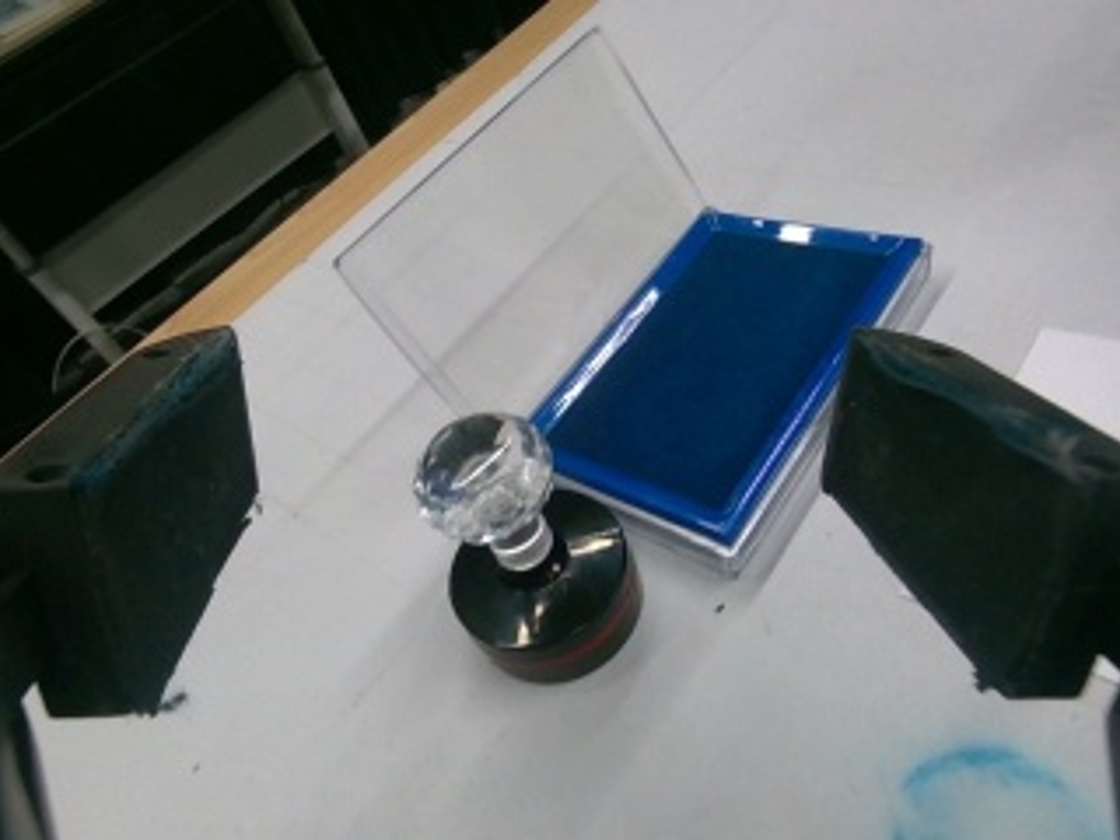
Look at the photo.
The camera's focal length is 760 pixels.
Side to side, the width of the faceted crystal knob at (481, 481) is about 3.2cm.
